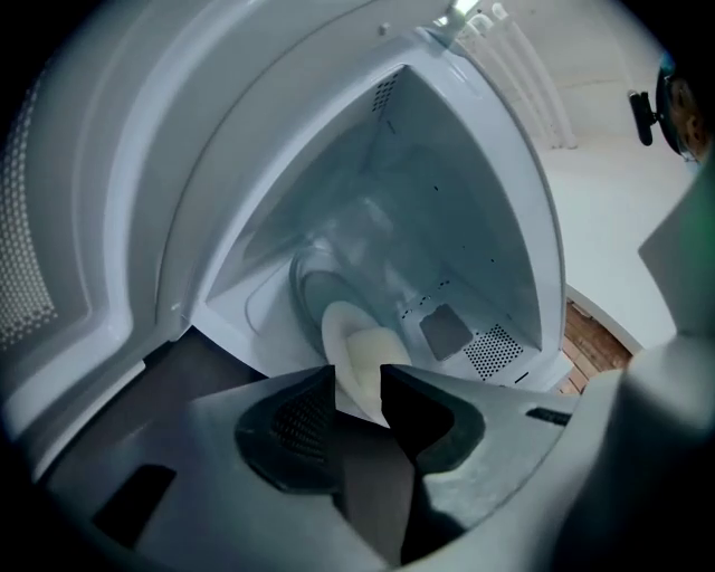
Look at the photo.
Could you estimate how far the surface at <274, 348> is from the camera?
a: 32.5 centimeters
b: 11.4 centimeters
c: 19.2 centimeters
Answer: b
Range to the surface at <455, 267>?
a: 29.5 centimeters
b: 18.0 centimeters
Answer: a
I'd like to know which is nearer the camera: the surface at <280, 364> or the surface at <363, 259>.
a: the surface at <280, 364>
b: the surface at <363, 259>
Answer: a
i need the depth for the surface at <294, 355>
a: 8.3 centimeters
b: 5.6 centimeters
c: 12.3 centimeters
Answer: c
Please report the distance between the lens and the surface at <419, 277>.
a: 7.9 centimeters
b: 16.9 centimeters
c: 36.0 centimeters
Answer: c
